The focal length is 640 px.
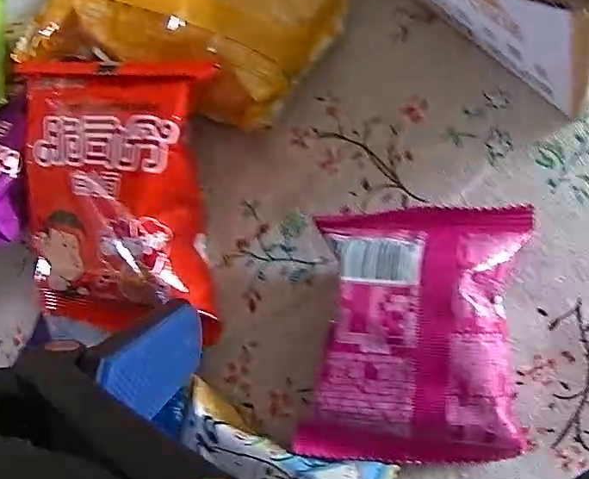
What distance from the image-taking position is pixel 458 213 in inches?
7.62

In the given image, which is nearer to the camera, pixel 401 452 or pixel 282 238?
pixel 401 452

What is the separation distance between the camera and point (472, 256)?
183 millimetres

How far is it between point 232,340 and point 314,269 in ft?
0.134

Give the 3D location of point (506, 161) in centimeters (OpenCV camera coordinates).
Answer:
(7.2, -2.6, 20.9)

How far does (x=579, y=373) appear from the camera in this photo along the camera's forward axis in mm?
187

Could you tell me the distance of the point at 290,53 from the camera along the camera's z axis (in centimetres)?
22.7

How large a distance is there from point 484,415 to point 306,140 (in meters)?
0.121

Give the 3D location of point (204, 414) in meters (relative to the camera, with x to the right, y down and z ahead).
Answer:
(-0.032, 0.060, 0.213)

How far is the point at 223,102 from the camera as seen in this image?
0.227 m

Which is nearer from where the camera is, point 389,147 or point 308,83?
point 389,147

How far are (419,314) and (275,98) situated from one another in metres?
0.095

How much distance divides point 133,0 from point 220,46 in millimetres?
41

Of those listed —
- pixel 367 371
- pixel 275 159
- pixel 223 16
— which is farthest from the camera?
pixel 275 159

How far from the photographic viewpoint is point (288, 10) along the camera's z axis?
22.6 centimetres

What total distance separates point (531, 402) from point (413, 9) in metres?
0.156

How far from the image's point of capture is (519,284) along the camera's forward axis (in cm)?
20.0

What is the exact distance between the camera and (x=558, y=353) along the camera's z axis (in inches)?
7.49

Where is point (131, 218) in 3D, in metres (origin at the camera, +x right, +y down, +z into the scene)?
(-0.058, -0.006, 0.221)

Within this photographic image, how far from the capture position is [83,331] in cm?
25.5

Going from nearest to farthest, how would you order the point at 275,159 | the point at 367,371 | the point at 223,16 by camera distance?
the point at 367,371
the point at 223,16
the point at 275,159

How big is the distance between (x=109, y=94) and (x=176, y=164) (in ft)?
0.128

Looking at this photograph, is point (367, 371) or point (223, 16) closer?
point (367, 371)
